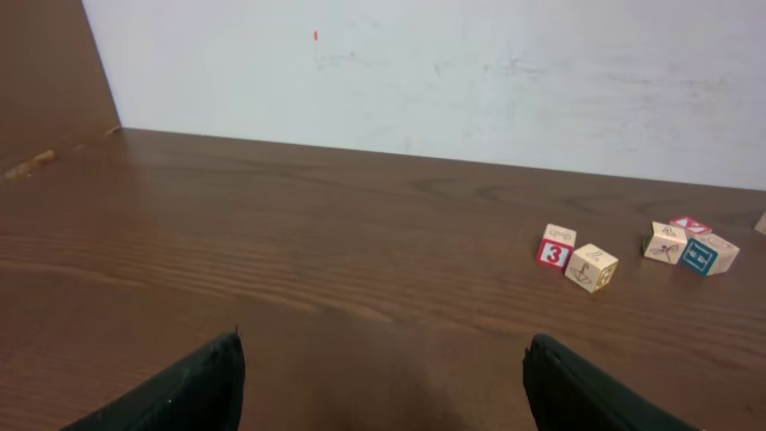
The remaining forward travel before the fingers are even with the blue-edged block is 25.8 centimetres.
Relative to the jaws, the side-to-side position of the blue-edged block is 31.4 centimetres right.
